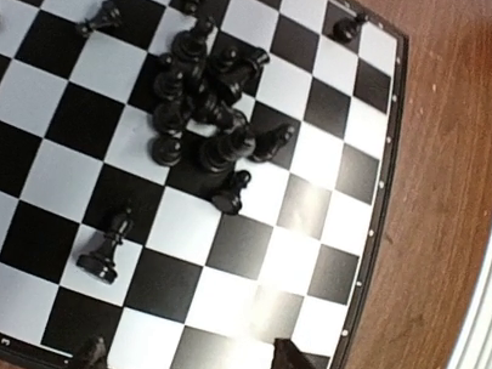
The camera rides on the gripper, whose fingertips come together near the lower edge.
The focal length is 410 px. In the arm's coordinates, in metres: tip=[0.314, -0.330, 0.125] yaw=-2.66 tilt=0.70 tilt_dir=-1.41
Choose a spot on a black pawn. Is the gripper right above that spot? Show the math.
Black pawn: pixel (227, 200)
Where the gripper would land: (138, 302)
Error right in the picture ≈ 0.041 m
Error up in the picture ≈ 0.050 m
Picture right, in the arm's axes = (cos(yaw), sin(yaw)) = (cos(-2.66), sin(-2.66)) = (-0.886, -0.463)
Picture up, in the arm's axes = (-sin(yaw), cos(yaw)) = (0.463, -0.886)
Move = error right × picture right + error up × picture up = 0.041 × (-0.886, -0.463) + 0.050 × (0.463, -0.886) = (-0.013, -0.063) m
Target = tip + move = (0.314, -0.330) + (-0.013, -0.063) = (0.301, -0.393) m
Length of the move = √((-0.013)² + (-0.063)²) = 0.064 m
Lined up (within 0.02 m)? 0.064 ≥ 0.02, so no
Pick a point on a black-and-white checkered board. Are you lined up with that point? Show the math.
Black-and-white checkered board: pixel (24, 149)
Where the gripper would land: (138, 302)
Error right in the picture ≈ -0.058 m
Error up in the picture ≈ 0.071 m
Picture right, in the arm's axes = (cos(yaw), sin(yaw)) = (cos(-2.66), sin(-2.66)) = (-0.886, -0.463)
Picture up, in the arm's axes = (-sin(yaw), cos(yaw)) = (0.463, -0.886)
Move = error right × picture right + error up × picture up = -0.058 × (-0.886, -0.463) + 0.071 × (0.463, -0.886) = (0.084, -0.036) m
Target = tip + move = (0.314, -0.330) + (0.084, -0.036) = (0.398, -0.366) m
Length of the move = √(0.084² + (-0.036)²) = 0.091 m
Lined up (within 0.02 m)? 0.091 ≥ 0.02, so no
